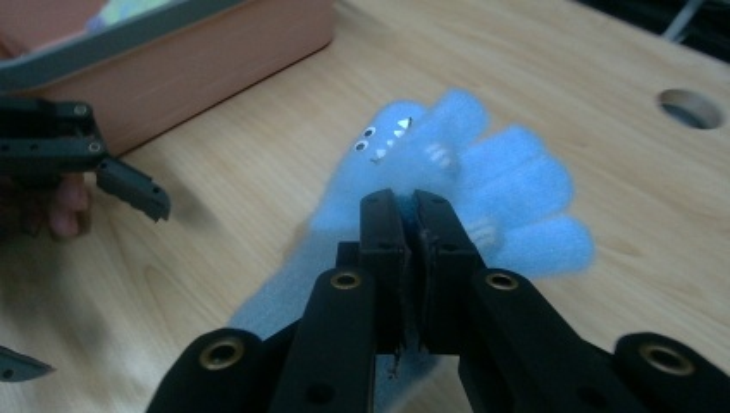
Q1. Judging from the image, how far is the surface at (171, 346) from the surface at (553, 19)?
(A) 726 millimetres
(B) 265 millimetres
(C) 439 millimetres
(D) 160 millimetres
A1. C

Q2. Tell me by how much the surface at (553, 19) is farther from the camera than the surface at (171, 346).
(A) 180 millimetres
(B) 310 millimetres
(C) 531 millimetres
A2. A

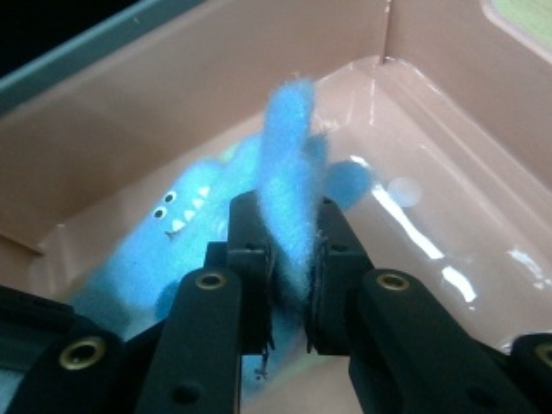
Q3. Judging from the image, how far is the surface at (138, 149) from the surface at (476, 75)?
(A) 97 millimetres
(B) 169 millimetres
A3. B

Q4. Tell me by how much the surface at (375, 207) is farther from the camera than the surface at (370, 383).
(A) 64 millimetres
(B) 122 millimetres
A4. B

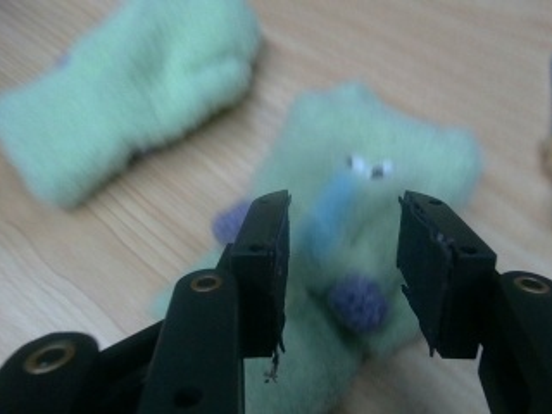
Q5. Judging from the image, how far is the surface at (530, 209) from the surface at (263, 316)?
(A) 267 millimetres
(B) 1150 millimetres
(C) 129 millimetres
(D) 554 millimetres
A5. C

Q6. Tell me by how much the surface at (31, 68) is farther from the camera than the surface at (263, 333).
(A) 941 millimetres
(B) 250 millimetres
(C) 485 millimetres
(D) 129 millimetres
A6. D

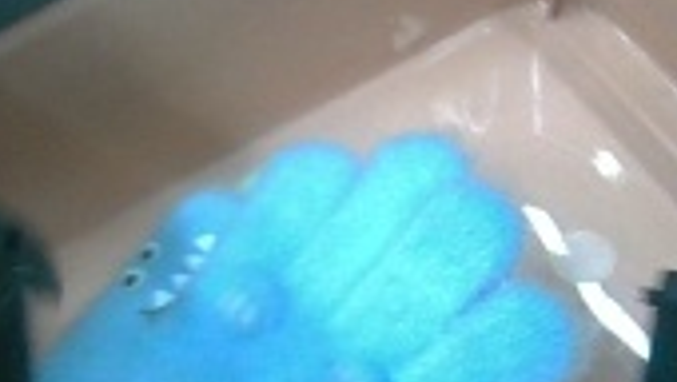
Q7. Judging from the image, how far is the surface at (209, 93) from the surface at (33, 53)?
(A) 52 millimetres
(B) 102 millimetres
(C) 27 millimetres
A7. A

